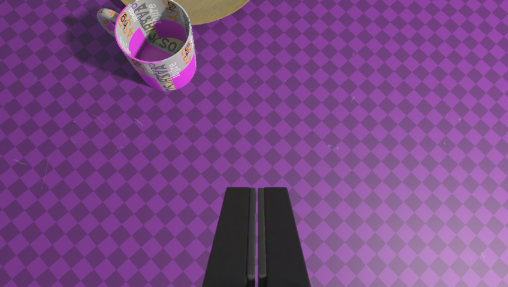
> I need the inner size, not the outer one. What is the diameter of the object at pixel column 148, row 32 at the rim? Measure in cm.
7 cm
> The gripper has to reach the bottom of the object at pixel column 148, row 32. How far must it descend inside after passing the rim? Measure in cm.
7 cm
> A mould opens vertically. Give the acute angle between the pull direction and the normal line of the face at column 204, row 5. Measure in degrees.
1 deg
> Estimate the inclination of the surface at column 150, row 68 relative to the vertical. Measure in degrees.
1 deg
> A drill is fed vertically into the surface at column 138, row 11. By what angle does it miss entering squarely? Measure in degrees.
89 deg
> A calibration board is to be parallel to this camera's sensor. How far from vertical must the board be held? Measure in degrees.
76 deg
